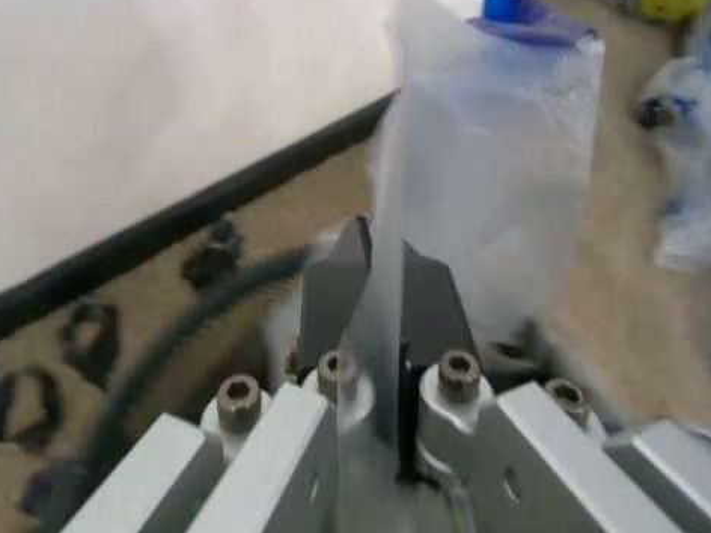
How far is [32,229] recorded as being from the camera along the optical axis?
16.05 inches

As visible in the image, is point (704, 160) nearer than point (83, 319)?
No

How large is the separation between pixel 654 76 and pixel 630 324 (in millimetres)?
409

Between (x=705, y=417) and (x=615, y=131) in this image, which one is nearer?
(x=705, y=417)

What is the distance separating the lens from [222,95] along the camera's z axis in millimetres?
448

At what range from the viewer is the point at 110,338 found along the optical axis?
495 mm

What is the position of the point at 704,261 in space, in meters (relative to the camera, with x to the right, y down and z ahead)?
(0.491, -0.006, 0.718)

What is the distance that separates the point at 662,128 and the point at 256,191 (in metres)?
0.656

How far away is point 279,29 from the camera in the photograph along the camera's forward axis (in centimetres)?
43.9

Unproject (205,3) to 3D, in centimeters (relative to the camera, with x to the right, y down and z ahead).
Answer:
(-11.7, -15.3, 36.9)

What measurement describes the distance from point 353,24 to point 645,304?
0.496m

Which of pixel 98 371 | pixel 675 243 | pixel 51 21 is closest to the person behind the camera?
pixel 51 21

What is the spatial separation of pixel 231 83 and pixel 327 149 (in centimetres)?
20.3

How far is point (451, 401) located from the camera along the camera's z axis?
93 mm

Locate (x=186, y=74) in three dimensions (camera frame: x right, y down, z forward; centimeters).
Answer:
(-14.4, -12.2, 40.3)

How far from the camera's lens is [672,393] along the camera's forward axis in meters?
0.646

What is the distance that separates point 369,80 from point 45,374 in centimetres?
42.9

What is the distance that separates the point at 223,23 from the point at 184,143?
0.106m

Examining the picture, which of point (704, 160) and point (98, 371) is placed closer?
point (98, 371)

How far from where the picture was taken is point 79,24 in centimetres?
31.4

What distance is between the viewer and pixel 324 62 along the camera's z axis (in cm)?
51.4

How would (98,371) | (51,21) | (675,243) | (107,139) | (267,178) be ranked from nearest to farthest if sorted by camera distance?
(51,21), (107,139), (98,371), (267,178), (675,243)

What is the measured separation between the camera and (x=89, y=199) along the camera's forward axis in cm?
42.8
